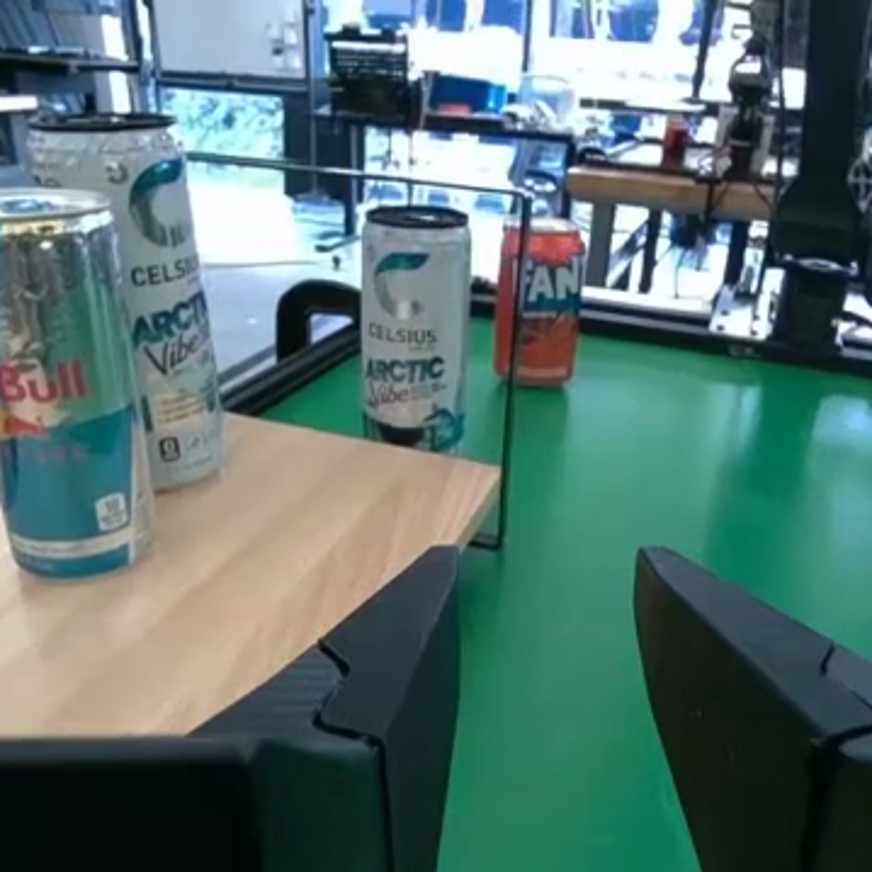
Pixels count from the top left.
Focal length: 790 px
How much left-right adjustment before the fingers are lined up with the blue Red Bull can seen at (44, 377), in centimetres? To be in line with the blue Red Bull can seen at (44, 377), the fingertips should slide 15.9 cm left.
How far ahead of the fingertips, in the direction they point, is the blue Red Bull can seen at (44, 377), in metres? The blue Red Bull can seen at (44, 377) lies ahead of the gripper tips, along the gripper axis, by 0.163 m.
